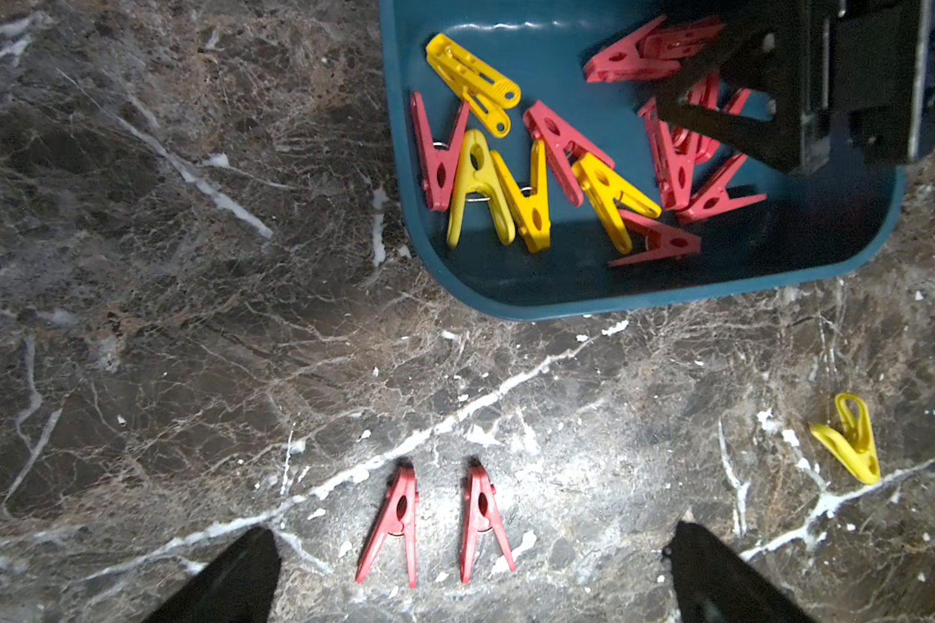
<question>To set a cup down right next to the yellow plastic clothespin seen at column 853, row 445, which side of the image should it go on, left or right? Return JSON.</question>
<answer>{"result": "right"}</answer>
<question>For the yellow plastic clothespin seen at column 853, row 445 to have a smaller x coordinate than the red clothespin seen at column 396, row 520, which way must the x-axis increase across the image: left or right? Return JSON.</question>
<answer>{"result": "left"}</answer>
